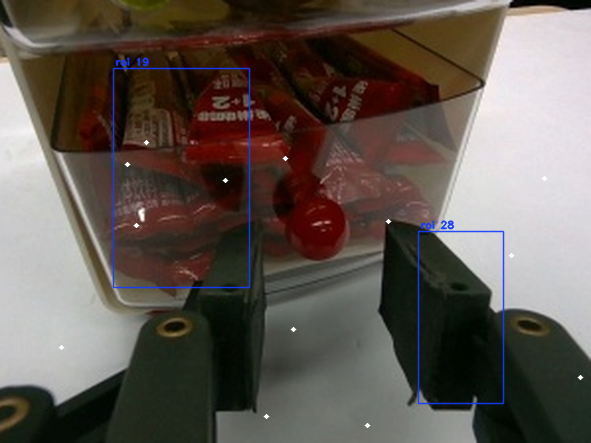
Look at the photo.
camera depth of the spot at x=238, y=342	73 mm
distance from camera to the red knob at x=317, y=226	93 mm
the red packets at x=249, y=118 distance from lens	116 mm
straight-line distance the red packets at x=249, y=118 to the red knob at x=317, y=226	41 mm
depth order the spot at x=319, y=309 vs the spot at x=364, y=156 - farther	the spot at x=319, y=309
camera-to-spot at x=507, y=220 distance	207 mm
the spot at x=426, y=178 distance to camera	142 mm
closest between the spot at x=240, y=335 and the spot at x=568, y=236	the spot at x=240, y=335
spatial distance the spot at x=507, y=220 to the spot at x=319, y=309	107 mm
